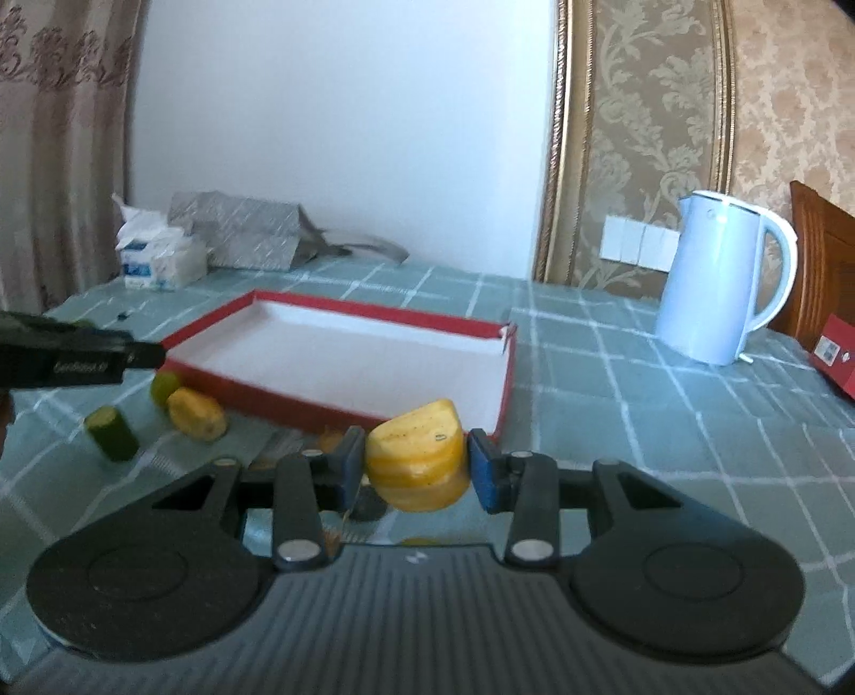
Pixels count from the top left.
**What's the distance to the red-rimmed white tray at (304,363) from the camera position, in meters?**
0.383

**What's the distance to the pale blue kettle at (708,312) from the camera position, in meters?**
0.438

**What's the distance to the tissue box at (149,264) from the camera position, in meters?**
0.536

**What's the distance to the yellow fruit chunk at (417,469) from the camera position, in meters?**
0.120

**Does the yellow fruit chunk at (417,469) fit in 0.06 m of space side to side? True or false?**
true

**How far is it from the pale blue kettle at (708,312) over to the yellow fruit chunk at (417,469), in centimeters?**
51.8

